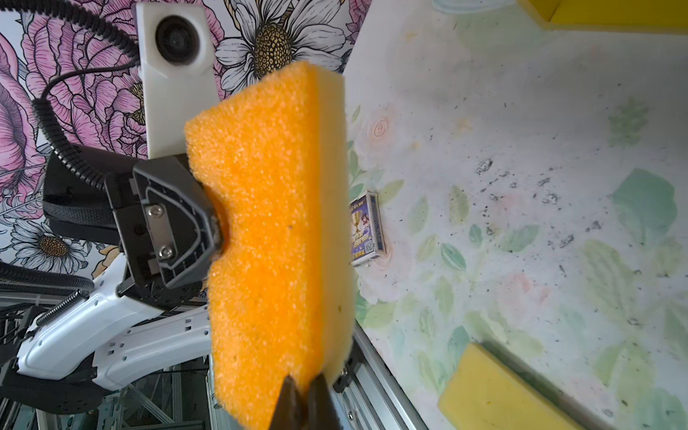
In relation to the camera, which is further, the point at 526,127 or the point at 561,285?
the point at 526,127

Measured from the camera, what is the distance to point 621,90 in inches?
10.62

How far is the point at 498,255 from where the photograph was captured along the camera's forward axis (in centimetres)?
31.3

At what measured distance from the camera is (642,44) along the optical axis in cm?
26.6

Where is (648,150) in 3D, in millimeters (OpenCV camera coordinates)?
(215, -44, 251)

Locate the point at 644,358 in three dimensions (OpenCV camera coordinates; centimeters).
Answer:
(19.6, 8.9, 23.0)

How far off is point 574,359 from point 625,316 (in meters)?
0.04

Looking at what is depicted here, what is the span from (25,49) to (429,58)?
59.3 cm

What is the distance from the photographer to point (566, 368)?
0.850 ft

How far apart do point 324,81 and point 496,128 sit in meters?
0.30

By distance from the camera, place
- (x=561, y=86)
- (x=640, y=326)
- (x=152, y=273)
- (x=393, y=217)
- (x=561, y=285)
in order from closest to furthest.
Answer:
(x=152, y=273) < (x=640, y=326) < (x=561, y=285) < (x=561, y=86) < (x=393, y=217)

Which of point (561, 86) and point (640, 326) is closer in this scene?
point (640, 326)

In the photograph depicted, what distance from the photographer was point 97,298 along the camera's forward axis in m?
0.28

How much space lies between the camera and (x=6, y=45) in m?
0.39

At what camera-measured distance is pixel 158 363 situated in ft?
1.17

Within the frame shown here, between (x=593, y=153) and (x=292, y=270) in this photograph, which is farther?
(x=593, y=153)

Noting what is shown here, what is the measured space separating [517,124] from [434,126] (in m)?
0.10

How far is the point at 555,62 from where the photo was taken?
0.31 meters

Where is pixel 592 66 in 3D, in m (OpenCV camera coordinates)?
(0.205, -0.118, 0.287)

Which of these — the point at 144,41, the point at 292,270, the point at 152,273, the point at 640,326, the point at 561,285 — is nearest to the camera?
the point at 292,270

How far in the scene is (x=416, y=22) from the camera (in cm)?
46.6

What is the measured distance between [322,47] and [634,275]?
57.0 cm

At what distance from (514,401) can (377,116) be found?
0.38 meters
